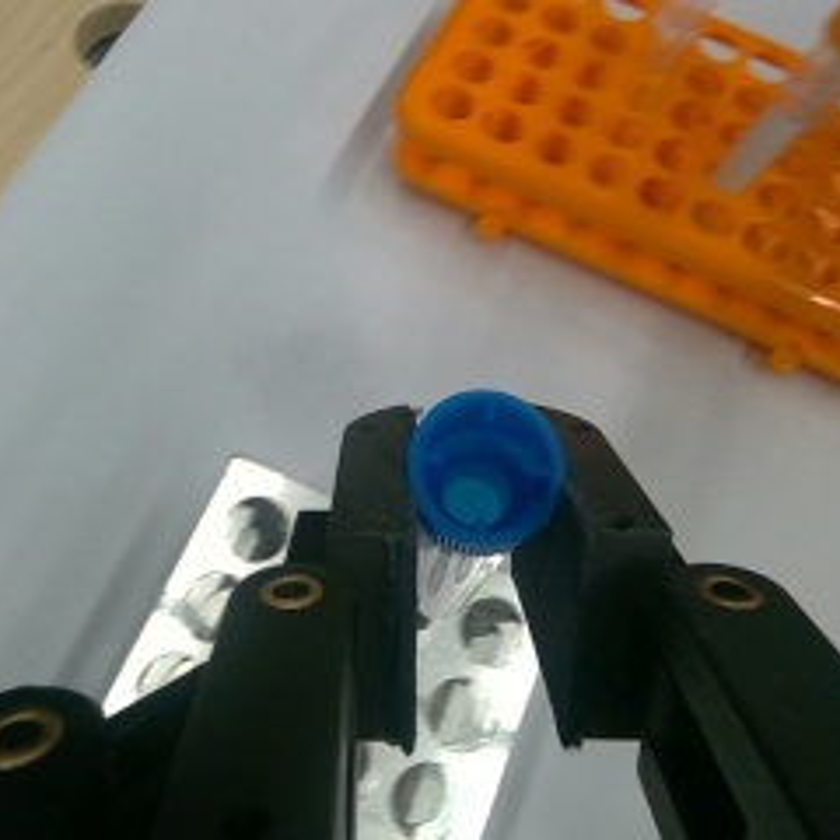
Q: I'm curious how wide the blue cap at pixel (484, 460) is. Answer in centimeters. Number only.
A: 1.9
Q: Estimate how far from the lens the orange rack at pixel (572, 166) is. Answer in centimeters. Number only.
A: 29.6
